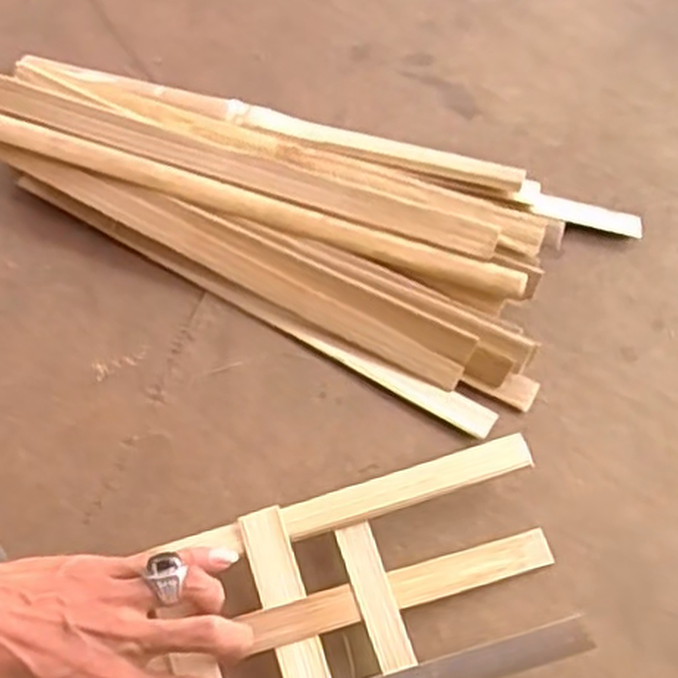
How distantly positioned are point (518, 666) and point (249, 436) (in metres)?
0.20

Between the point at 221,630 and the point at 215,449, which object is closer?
the point at 221,630

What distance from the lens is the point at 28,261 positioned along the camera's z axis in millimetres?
543

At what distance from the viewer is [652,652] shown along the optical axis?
1.601 feet

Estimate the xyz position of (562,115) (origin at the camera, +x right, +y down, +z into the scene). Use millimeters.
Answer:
(146, -147, 586)

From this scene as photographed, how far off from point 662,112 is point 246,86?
277mm

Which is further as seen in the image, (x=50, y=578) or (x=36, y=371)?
(x=36, y=371)

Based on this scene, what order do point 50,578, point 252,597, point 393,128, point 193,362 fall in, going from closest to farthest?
1. point 50,578
2. point 252,597
3. point 193,362
4. point 393,128

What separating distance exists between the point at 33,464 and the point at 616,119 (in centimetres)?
44.1

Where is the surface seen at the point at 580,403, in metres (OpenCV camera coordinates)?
(0.145, 0.040, 0.527)

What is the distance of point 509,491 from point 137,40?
15.44 inches

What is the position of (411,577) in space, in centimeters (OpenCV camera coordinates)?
(4.0, 13.6, 48.3)

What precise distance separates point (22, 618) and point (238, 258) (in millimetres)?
247

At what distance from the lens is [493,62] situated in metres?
0.59

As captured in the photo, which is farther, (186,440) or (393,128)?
(393,128)

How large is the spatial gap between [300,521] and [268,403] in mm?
77

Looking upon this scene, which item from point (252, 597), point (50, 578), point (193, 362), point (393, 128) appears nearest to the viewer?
point (50, 578)

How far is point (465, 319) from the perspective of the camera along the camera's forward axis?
0.52 metres

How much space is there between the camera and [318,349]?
0.53 metres

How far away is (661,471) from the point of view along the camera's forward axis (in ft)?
1.70

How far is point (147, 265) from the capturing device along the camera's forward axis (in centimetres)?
53.9

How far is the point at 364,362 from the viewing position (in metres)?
0.52

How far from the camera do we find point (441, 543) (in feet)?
1.64
